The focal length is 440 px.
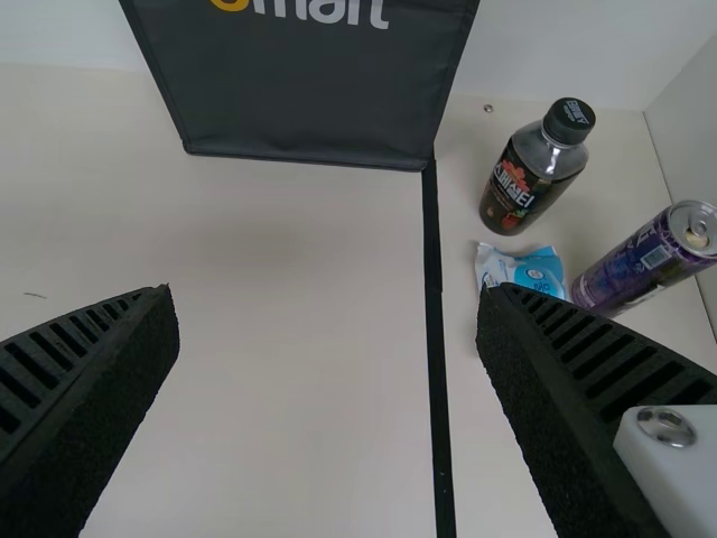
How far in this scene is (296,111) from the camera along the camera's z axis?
0.460 m

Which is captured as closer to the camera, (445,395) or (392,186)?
(445,395)

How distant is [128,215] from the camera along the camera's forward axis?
1.572ft

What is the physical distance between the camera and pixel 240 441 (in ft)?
1.295

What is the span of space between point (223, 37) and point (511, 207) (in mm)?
320

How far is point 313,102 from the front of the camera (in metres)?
0.449

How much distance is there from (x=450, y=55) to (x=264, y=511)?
434 millimetres

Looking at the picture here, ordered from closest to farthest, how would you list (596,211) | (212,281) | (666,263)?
(666,263), (212,281), (596,211)

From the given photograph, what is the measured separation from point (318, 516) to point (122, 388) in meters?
0.346

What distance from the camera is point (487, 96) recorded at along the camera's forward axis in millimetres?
601

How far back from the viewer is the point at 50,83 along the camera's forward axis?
549mm

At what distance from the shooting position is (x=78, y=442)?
0.235 ft

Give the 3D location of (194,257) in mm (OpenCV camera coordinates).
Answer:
(-175, -12, 465)

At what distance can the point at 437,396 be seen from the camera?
0.426 meters

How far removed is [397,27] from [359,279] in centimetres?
24.0

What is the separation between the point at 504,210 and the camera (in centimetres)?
46.8

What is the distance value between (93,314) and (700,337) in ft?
1.896

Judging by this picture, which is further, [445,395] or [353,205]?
[353,205]

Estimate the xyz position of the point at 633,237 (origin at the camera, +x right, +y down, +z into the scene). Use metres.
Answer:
(0.248, -0.028, 0.395)

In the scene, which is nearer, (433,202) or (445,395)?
(445,395)

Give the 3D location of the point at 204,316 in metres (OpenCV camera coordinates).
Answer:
(-0.155, 0.048, 0.439)

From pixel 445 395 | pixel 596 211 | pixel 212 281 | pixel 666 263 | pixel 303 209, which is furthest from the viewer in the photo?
pixel 596 211

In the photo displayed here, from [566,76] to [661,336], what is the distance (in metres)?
0.342
